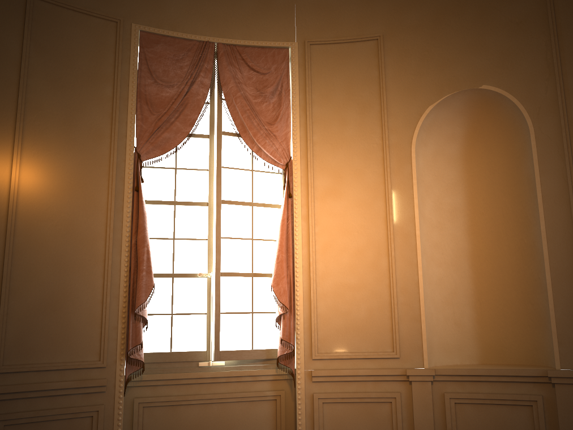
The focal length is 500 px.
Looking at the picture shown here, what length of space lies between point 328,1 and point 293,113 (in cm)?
114

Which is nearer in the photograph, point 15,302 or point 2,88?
point 15,302

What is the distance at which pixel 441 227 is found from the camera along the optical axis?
433cm

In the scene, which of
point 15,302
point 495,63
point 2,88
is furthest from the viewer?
point 495,63

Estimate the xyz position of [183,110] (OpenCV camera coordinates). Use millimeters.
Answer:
(-860, -872, 4306)

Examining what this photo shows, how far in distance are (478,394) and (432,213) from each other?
1.52m

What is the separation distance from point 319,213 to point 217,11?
2.05 metres

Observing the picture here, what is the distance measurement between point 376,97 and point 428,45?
632 mm

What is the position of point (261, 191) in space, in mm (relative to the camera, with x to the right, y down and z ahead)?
(-217, -210, 4498)

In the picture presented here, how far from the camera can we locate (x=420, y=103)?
429cm

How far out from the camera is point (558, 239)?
3588mm

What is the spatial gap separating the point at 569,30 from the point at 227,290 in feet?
11.1

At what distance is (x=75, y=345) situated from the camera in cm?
365

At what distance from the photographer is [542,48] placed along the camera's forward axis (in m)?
3.91

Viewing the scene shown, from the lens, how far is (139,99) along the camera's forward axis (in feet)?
13.9

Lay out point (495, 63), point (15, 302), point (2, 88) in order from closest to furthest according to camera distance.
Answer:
1. point (15, 302)
2. point (2, 88)
3. point (495, 63)

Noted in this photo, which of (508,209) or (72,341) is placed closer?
(72,341)

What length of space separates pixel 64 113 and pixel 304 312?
2.42 m

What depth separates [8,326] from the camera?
3458 millimetres

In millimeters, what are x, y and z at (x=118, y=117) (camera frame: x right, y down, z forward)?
(-1341, -774, 4117)

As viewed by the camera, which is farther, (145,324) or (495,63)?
(495,63)

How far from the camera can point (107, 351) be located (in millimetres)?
3729

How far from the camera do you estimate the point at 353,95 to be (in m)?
4.46
